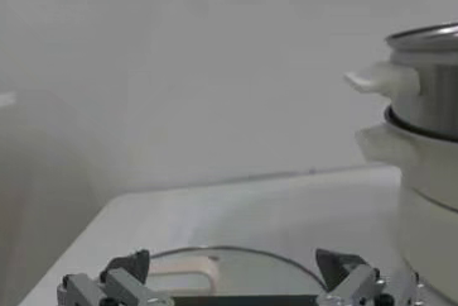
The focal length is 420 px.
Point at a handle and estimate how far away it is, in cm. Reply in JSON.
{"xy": [389, 79], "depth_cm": 32.8}
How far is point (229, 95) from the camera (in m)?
0.688
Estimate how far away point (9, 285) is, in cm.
86.4
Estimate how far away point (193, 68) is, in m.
0.684
